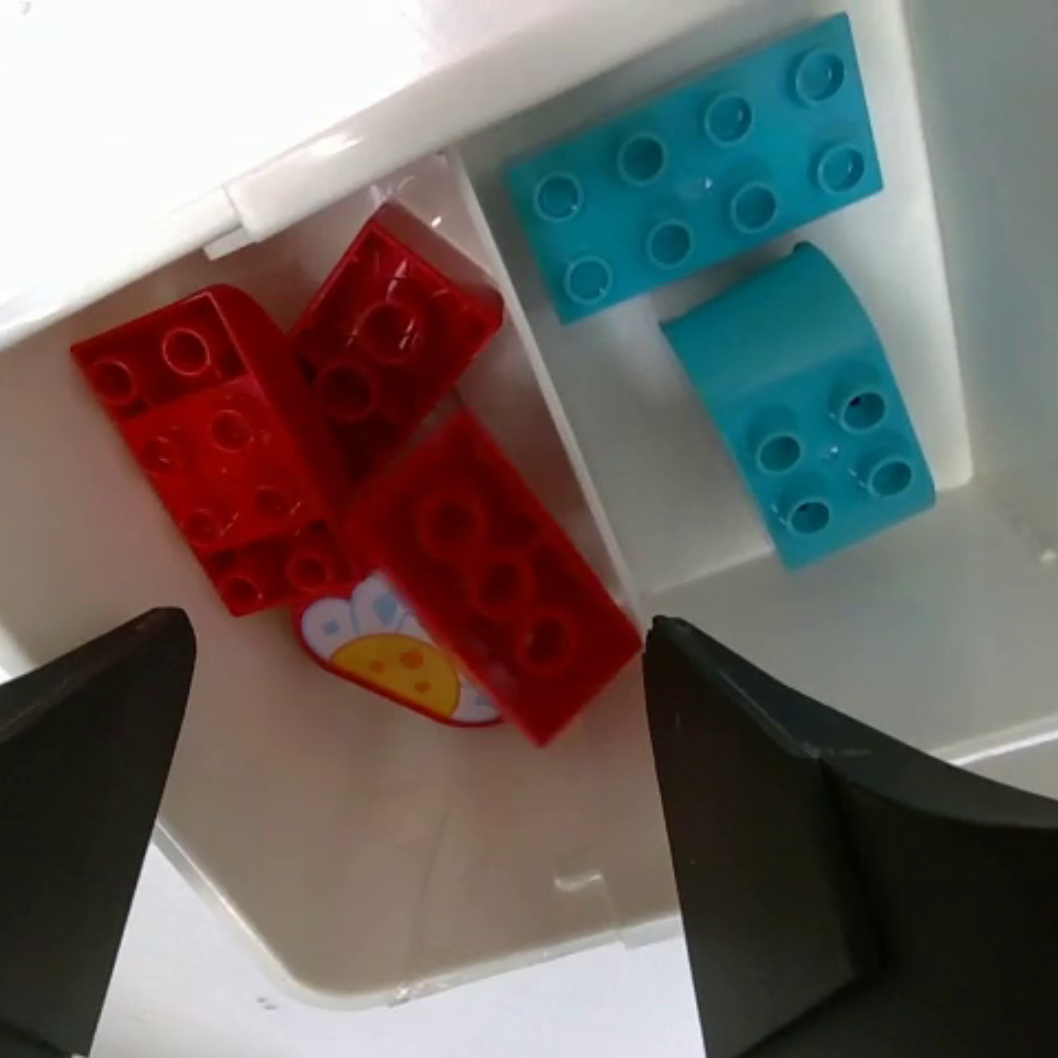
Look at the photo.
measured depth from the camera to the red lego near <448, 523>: 16.5 centimeters
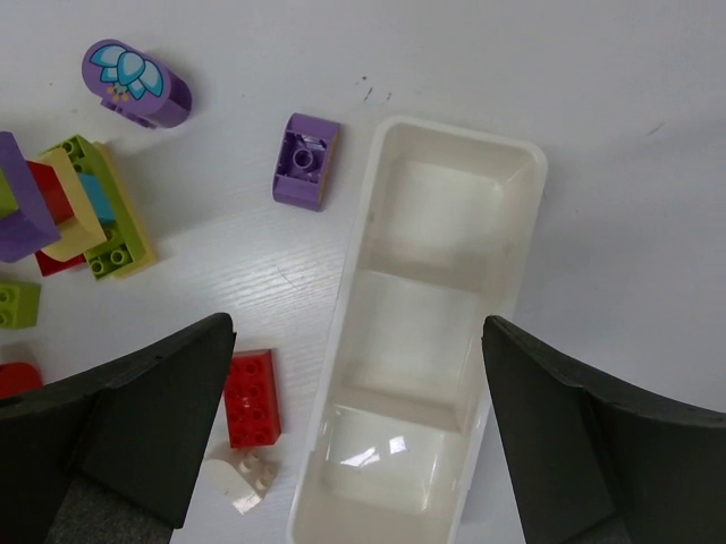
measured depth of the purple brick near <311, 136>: 29.2 centimeters
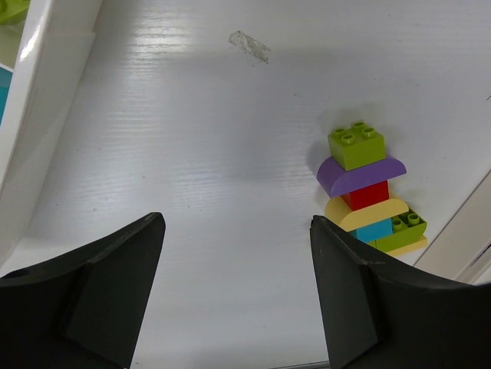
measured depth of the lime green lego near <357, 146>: 22.0 centimeters
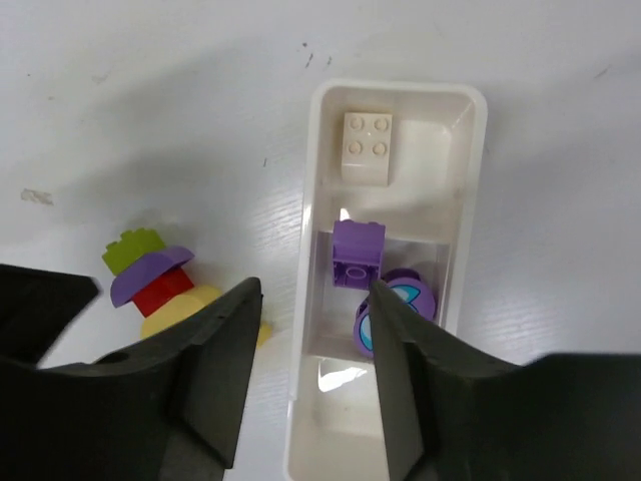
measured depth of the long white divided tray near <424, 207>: 28.4 centimeters
